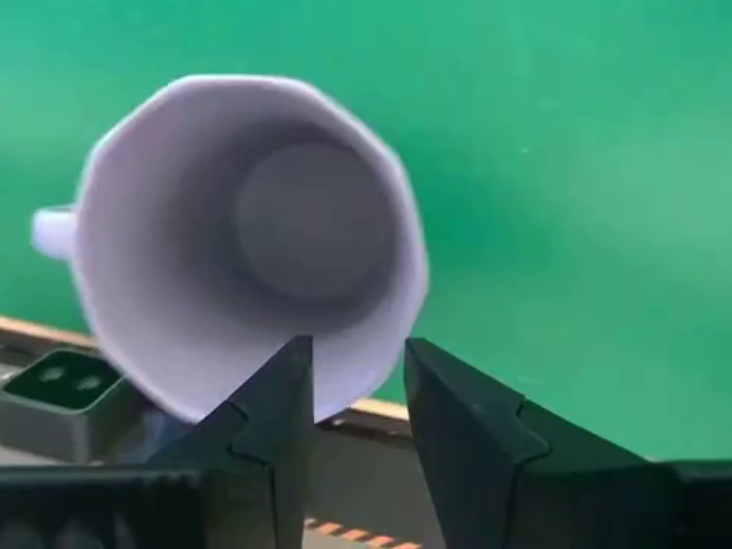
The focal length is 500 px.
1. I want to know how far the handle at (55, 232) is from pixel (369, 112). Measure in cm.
~12.3 cm
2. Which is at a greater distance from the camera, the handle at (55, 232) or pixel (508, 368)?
pixel (508, 368)
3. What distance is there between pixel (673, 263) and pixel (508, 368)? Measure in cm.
~7.5 cm
